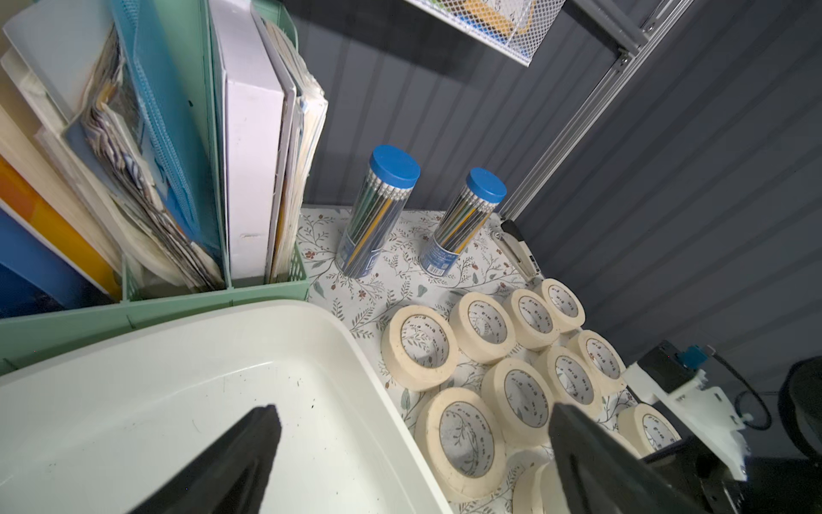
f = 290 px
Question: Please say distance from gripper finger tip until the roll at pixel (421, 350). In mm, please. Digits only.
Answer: 370

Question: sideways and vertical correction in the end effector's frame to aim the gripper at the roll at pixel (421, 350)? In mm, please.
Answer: right: 17 and down: 241

